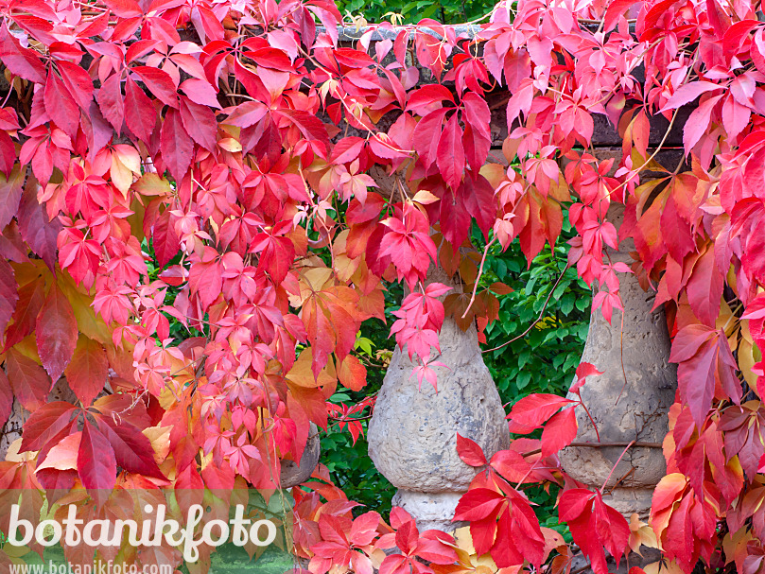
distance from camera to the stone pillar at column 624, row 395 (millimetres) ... 1980
